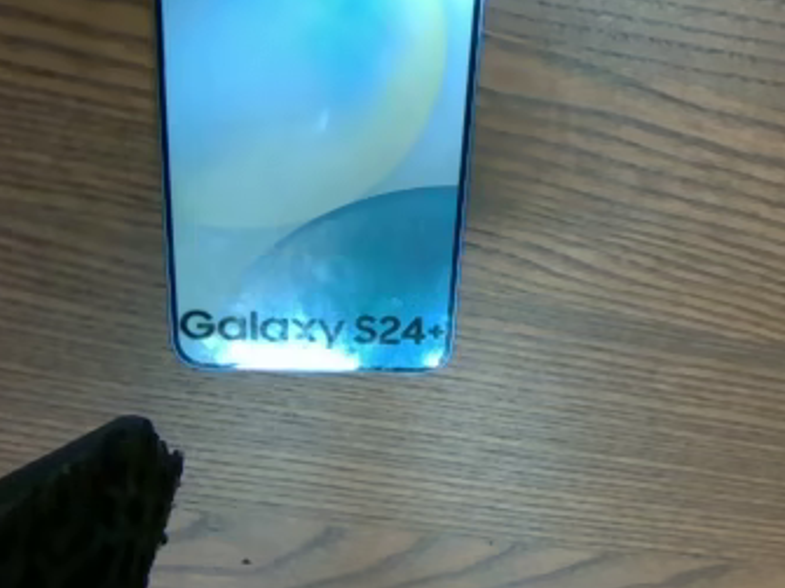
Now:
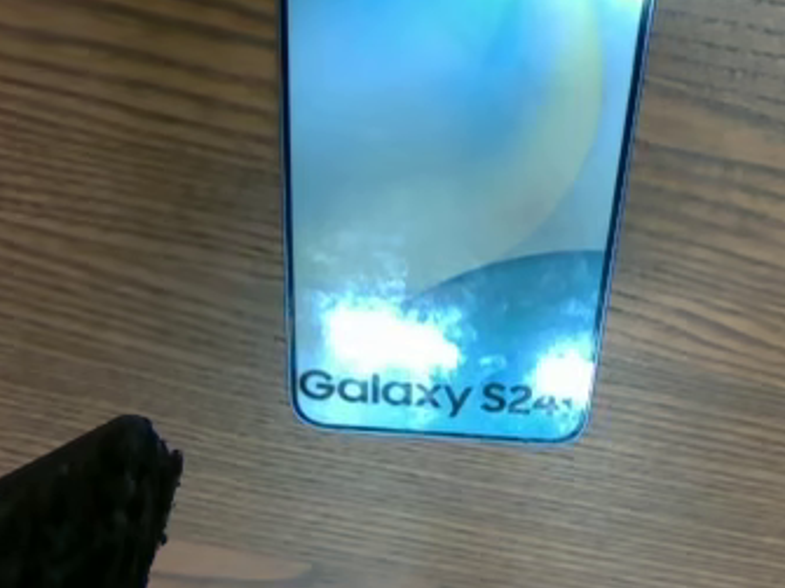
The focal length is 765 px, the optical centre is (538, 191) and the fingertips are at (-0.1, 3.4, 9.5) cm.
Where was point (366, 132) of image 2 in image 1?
[236, 81]
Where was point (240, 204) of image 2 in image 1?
[119, 155]
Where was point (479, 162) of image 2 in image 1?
[338, 108]
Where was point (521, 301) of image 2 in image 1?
[384, 235]
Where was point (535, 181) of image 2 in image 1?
[389, 126]
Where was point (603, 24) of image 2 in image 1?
out of view
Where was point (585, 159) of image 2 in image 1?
[434, 105]
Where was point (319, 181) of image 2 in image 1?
[193, 126]
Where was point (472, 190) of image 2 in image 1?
[333, 134]
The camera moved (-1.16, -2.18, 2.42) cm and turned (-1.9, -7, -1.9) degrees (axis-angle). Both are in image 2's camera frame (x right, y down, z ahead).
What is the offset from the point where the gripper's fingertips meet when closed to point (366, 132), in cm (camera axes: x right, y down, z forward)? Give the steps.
Same point in image 1: (236, 81)
Lens distortion: small
Without the rotation = (236, 81) rotated by (1.9, 7, 1.9) degrees = (342, 52)
Shift in y = 52 − 132 = -80 px
Pixels from centre = 52 − 191 = -139 px
Depth = (focal length × move down − pixels from centre × move ahead) / shift = (765 × (-2.18) − (-139) × 2.42) / (-80) = (-1667.7 − (-336.38)) / (-80) = -1331.32 / (-80) = 16.6 cm
Right of the camera = (x − centre x) × depth / focal length = (366 − 538) × 16.6 / 765 = -3.7 cm
Down from the camera = (y − centre y) × depth / focal length = (132 − 191) × 16.6 / 765 = -1.3 cm
From the fingertips = (right, down, depth) − fingertips = (-3.7, -1.3, 16.6) − (-0.1, 3.4, 9.5) = (-3.6, -4.7, 7.1) cm
Would closing now pinch that exact spot? no
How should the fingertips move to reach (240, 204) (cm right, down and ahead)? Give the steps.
Same point in image 1: (119, 155)
Lens distortion: small
Without the rotation = (119, 155) rotated by (1.9, 7, 1.9) degrees = (234, 121)
Shift in y = 121 − 204 = -83 px
Pixels from centre = 121 − 191 = -70 px
Depth = (focal length × move down − pixels from centre × move ahead) / shift = (765 × (-2.18) − (-70) × 2.42) / (-83) = (-1667.7 − (-169.4)) / (-83) = -1498.3 / (-83) = 18.1 cm
Right of the camera = (x − centre x) × depth / focal length = (240 − 538) × 18.1 / 765 = -7.1 cm
Down from the camera = (y − centre y) × depth / focal length = (204 − 191) × 18.1 / 765 = 0.3 cm
From the fingertips = (right, down, depth) − fingertips = (-7.1, 0.3, 18.1) − (-0.1, 3.4, 9.5) = (-7.0, -3.1, 8.6) cm
Would closing now pinch that exact spot? no
